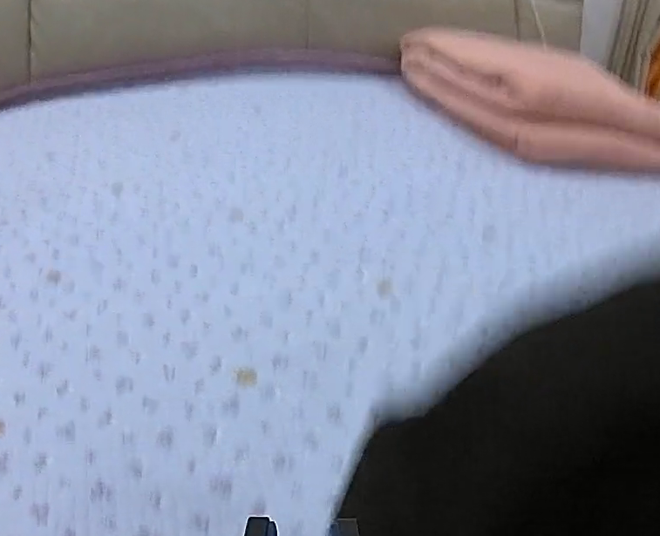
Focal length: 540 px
I'd like the distance from the camera to the spot at pixel (44, 300). I need it in mm. Digits only.
Answer:
525
I need the depth offset of the spot at pixel (119, 211) relative to the spot at pixel (29, 332), please. I need it in mm. Digits only.
Answer:
206
How far off is the spot at pixel (353, 18) from whoever took this picture? I need it in mm. Digits only.
Answer:
1311
Under 1000 mm from the camera, the spot at pixel (133, 215)? Return a boolean.
Answer:
true
Quick one: the spot at pixel (538, 257) or the spot at pixel (365, 290), which is farther out from the camera?
Answer:
spot at pixel (538, 257)
Using depth, how far is the spot at pixel (119, 211) from the spot at pixel (353, 18)? I need it in mm. Digits only.
Answer:
919
